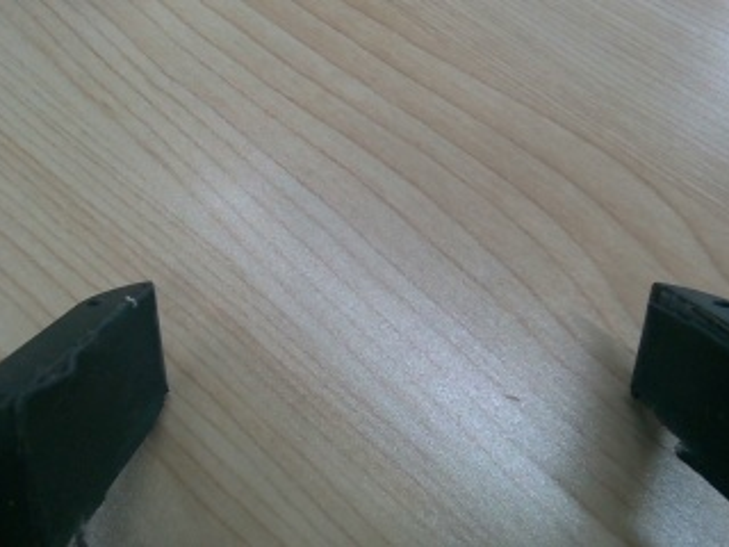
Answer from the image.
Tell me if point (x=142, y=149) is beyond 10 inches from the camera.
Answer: no
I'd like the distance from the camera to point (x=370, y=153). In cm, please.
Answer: The z-distance from the camera to point (x=370, y=153) is 12.5 centimetres.
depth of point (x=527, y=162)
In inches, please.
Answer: From where the picture was taken, point (x=527, y=162) is about 4.9 inches away.
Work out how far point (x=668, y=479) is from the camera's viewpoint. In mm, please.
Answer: Seen from the camera, point (x=668, y=479) lies at a depth of 93 millimetres.
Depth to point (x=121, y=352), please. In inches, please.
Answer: Relative to the camera, point (x=121, y=352) sits at a depth of 2.9 inches.
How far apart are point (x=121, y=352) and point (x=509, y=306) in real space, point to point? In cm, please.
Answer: As the crow flies, point (x=121, y=352) to point (x=509, y=306) is 7.6 centimetres.
